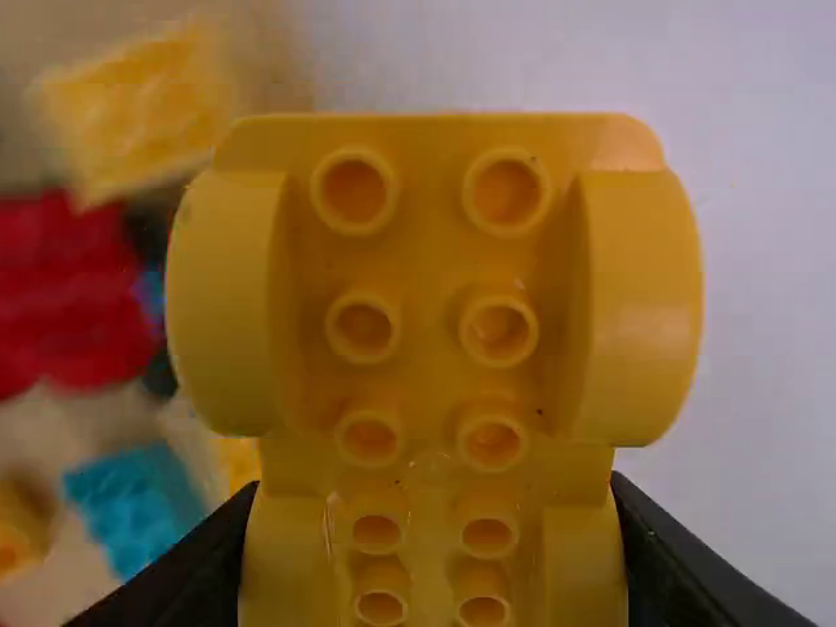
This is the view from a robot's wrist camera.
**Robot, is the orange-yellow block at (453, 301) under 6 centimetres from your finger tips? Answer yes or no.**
yes

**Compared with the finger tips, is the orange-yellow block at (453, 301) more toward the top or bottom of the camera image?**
top

